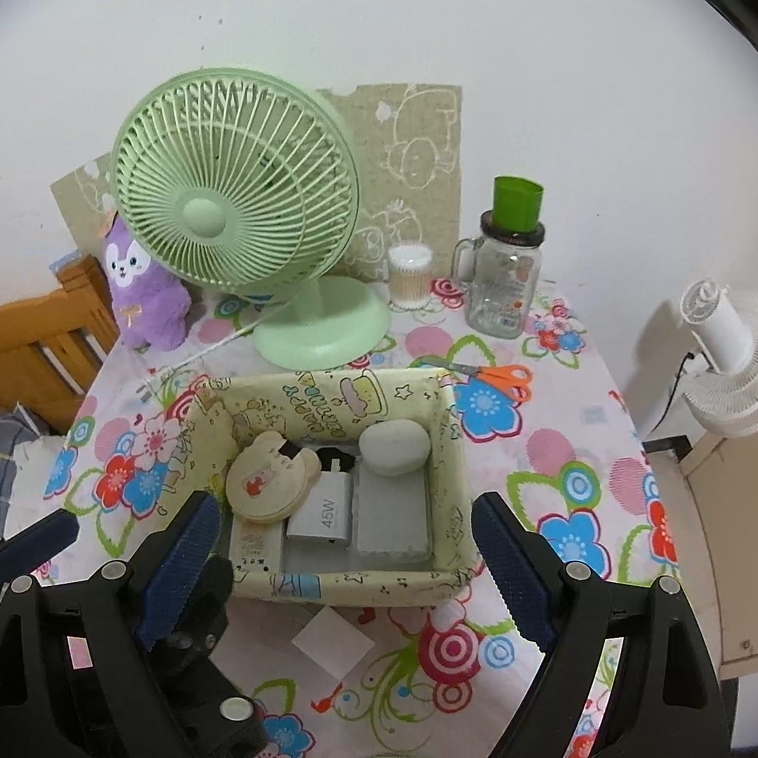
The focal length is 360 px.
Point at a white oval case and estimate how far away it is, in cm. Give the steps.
Pixel: (394, 446)
Opposite edges: (389, 420), (401, 475)
Size in pixels = √((401 − 389)² + (475 − 420)²) = 56 px
Physical size ≈ 4.5 cm
Depth = focal length × physical size / size in pixels = 360 × 4.5 / 56 = 28.9 cm
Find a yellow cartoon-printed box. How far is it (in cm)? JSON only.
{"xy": [347, 583], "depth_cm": 16.9}
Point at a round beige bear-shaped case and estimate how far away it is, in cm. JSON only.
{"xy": [268, 481], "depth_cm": 27.7}
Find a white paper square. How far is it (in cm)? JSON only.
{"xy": [332, 645], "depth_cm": 20.8}
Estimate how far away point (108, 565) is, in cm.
6.8
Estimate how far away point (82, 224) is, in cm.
40.6
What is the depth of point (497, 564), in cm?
9.0
